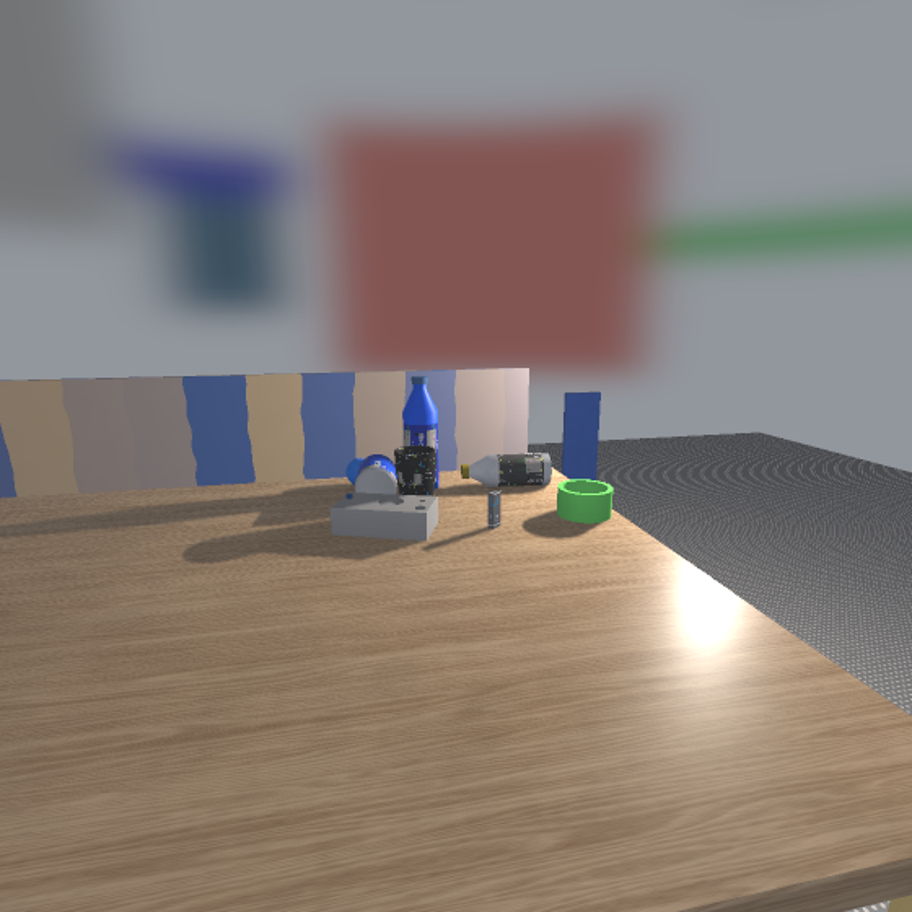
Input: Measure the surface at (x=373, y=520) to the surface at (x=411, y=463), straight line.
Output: 0.118 m
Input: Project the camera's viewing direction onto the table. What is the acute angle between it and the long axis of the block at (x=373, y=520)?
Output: 80 degrees
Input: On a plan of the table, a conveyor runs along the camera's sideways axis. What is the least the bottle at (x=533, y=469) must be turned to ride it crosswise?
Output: 85 degrees
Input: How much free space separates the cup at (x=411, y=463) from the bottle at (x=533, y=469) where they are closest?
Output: 0.124 m
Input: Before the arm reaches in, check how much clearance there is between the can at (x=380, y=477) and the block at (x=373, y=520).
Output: 0.040 m
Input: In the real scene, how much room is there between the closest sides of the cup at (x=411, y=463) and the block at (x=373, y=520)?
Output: 0.012 m
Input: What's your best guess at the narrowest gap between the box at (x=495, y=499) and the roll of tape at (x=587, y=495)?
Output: 0.110 m
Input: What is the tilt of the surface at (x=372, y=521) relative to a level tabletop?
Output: 90 degrees
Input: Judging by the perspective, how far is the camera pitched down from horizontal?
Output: 14 degrees
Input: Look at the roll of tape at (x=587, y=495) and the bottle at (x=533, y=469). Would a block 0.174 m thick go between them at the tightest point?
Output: no
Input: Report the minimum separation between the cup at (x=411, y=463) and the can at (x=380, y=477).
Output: 0.015 m
